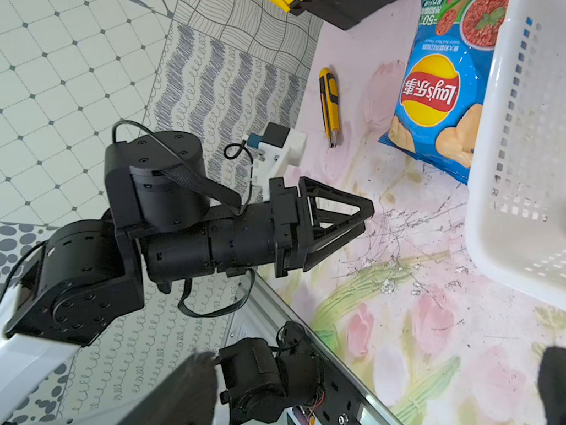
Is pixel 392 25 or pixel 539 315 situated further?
pixel 392 25

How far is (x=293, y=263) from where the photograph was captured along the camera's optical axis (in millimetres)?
379

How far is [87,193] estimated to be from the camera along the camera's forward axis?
696 millimetres

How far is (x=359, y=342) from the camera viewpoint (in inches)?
21.15

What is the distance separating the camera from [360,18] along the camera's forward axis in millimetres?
600

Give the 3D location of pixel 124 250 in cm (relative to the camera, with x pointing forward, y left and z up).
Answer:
(34.7, 12.2, -2.5)

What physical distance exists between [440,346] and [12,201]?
635mm

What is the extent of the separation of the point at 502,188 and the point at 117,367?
759 millimetres

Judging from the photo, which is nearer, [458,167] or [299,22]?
[458,167]

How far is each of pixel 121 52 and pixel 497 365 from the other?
2.226 ft

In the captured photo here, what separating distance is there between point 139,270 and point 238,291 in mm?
537

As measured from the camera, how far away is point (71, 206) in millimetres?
693

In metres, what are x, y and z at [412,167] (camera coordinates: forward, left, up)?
(0.482, -0.179, 0.056)

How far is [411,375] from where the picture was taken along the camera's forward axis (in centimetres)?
45.3

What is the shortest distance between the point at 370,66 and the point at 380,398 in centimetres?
45.8

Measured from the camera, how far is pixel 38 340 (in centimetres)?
34.7

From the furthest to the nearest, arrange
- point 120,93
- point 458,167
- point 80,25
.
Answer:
point 120,93 → point 80,25 → point 458,167

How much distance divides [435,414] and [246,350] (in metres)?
0.27

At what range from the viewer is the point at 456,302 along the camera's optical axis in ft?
1.33

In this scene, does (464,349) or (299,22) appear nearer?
(464,349)

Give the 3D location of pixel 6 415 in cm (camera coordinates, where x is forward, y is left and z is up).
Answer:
(37.8, 20.7, -14.4)

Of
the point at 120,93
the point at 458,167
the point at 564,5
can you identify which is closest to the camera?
the point at 564,5

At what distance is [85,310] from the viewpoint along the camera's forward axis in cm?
33.9
